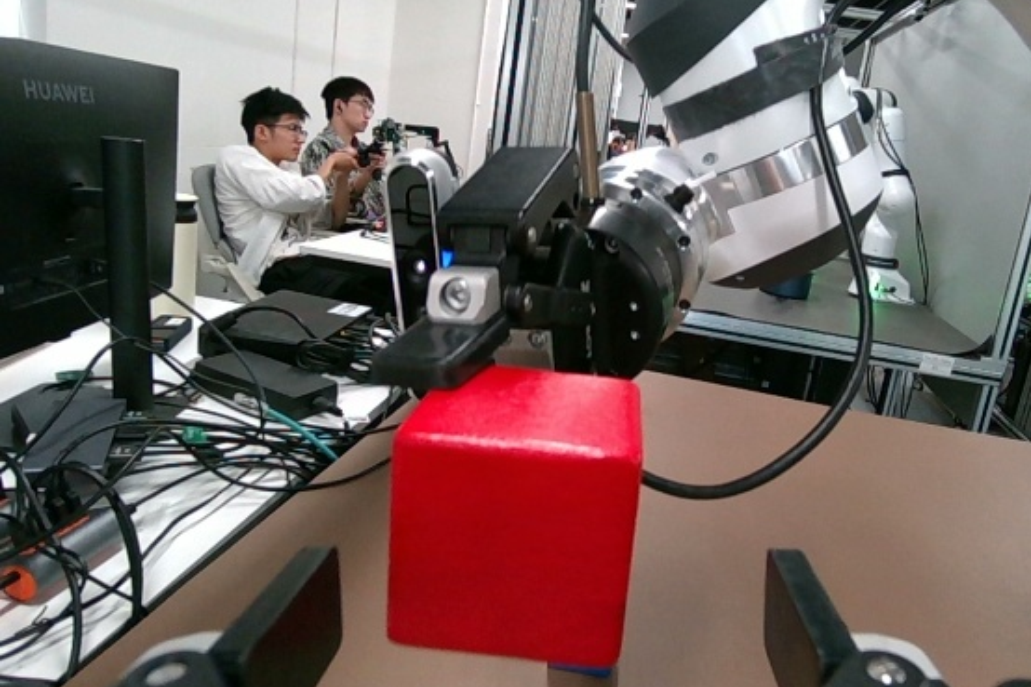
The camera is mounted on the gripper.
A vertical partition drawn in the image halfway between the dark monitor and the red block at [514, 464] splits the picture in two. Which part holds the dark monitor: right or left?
left
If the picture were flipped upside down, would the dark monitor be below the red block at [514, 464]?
yes
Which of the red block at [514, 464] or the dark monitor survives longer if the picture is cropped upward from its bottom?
the dark monitor
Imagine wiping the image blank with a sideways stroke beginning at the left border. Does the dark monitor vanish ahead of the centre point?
yes
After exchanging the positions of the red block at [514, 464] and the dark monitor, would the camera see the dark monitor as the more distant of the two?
no
